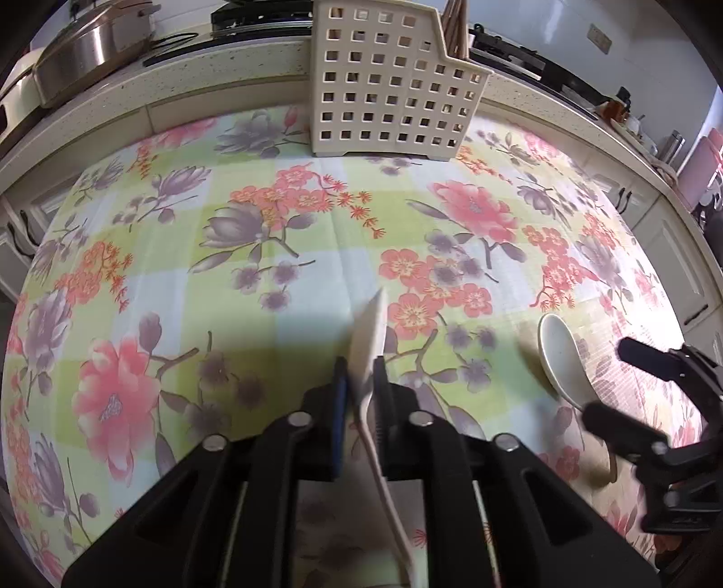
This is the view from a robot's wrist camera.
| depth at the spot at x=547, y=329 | 136mm |
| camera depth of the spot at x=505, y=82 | 232mm |
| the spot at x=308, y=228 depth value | 177mm |
